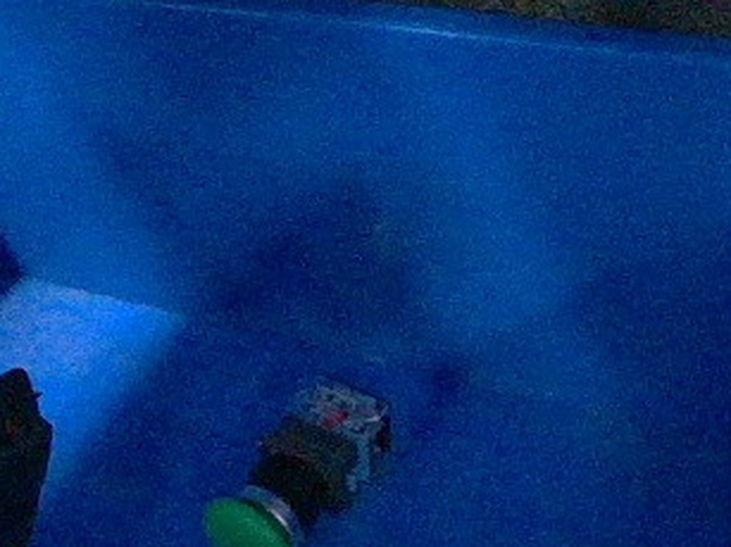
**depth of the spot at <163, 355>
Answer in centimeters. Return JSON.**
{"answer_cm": 44.0}

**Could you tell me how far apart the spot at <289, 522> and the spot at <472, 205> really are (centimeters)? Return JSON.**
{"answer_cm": 13.1}

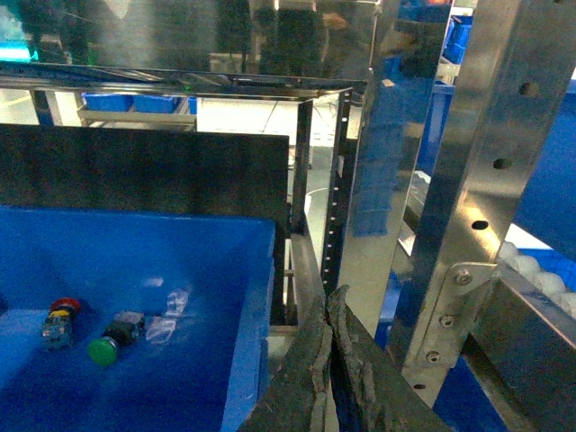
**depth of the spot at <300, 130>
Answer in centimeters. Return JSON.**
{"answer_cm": 87.0}

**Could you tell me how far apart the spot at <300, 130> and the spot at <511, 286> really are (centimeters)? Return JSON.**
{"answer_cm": 67.7}

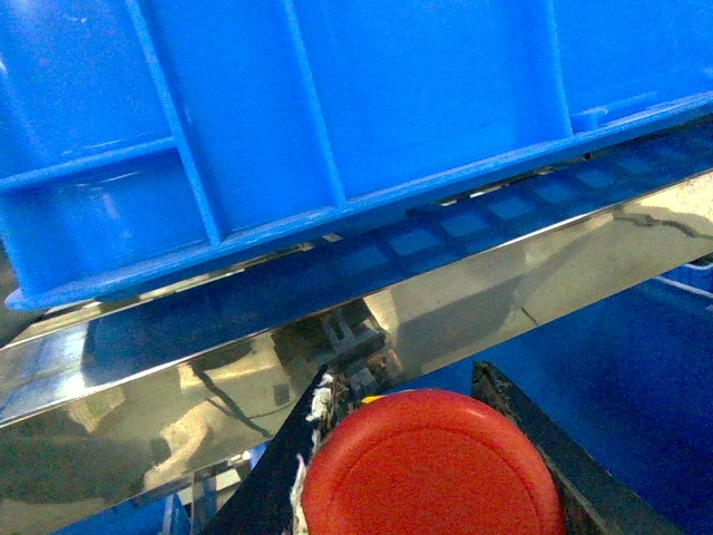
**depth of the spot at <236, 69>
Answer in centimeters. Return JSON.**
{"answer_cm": 9.5}

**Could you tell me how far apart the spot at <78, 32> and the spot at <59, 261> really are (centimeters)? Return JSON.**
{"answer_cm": 4.7}

